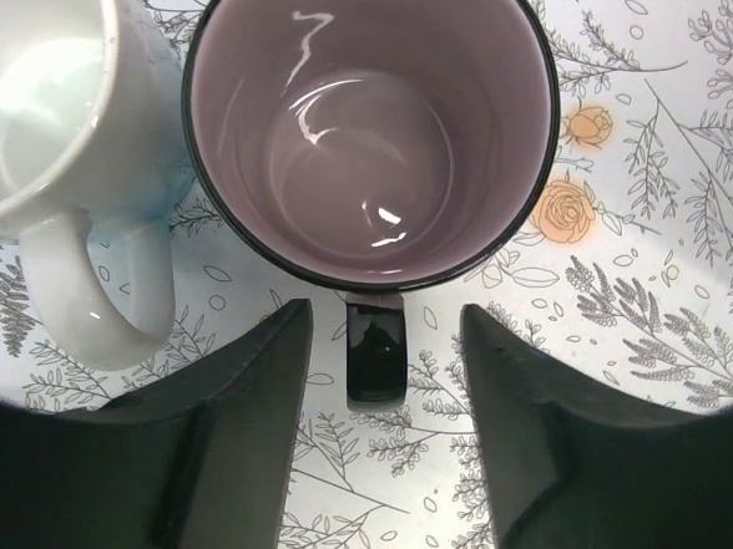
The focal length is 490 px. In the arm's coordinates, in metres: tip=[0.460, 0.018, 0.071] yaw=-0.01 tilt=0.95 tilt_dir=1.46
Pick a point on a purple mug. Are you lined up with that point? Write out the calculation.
Purple mug: pixel (372, 100)
Going straight down, the gripper lands at: (384, 313)
Error right in the image ~ -0.004 m
Error up in the image ~ 0.071 m
Image right, in the arm's axes = (cos(yaw), sin(yaw)) = (cos(-0.01), sin(-0.01)) = (1.000, -0.010)
Image up, in the arm's axes = (-sin(yaw), cos(yaw)) = (0.010, 1.000)
Move = error right * image right + error up * image up = -0.004 * (1.000, -0.010) + 0.071 * (0.010, 1.000) = (-0.003, 0.071) m
Goal = tip + move = (0.460, 0.018) + (-0.003, 0.071) = (0.457, 0.089) m
Distance to move = sqrt((-0.003)**2 + 0.071**2) = 0.071 m
Lined up (within 0.02 m)? 0.071 >= 0.02, so no
